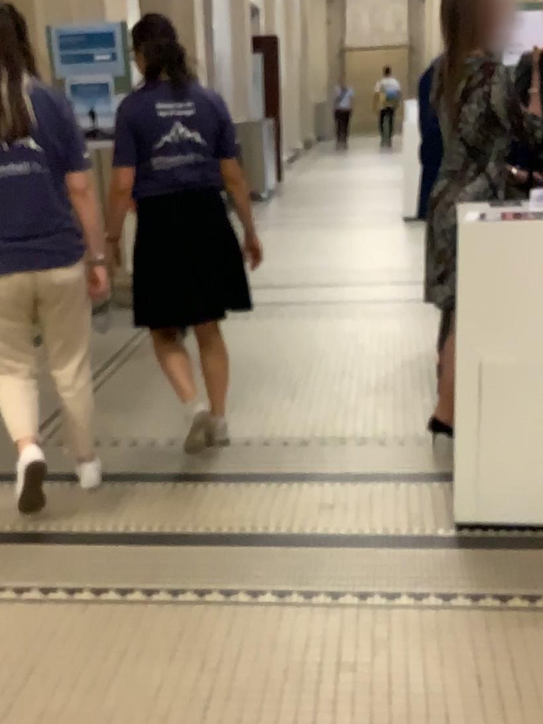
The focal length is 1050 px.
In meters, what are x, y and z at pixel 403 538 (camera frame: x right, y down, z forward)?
(0.43, 0.56, 3.36)

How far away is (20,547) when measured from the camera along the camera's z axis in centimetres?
340

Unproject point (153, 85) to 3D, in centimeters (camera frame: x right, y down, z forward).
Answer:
(-45, -104, 405)

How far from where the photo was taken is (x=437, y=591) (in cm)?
300

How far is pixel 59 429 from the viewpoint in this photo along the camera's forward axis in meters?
3.97

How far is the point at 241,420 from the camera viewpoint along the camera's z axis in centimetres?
460

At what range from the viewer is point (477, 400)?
3359mm

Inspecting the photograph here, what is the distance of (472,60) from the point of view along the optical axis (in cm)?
398

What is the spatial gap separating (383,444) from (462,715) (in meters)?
1.88

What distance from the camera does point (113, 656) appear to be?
107 inches

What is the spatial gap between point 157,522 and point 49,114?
4.62 ft

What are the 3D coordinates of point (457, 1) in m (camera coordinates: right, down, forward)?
(0.68, -1.30, 3.94)

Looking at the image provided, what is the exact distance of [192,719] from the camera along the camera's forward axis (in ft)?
7.87

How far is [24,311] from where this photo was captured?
368 cm
